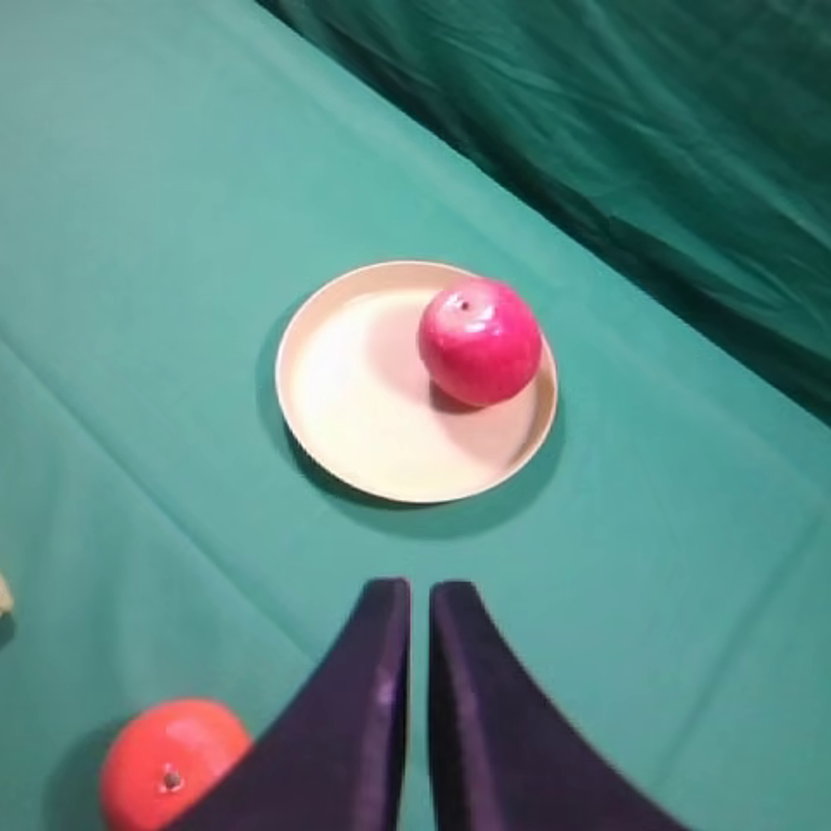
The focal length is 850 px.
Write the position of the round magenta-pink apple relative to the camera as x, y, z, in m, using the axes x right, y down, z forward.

(0.040, -0.044, 0.524)

